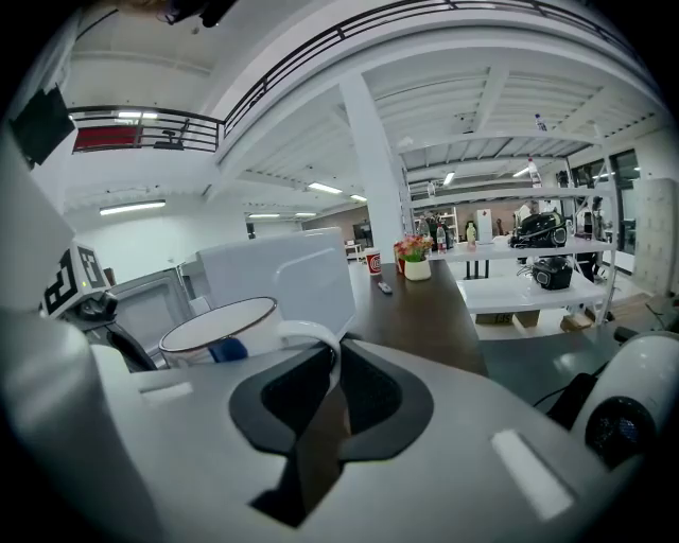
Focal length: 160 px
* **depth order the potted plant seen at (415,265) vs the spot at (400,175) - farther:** the spot at (400,175)
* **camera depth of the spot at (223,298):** 13.4 cm
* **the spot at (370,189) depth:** 104.1 cm
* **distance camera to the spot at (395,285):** 61.5 cm
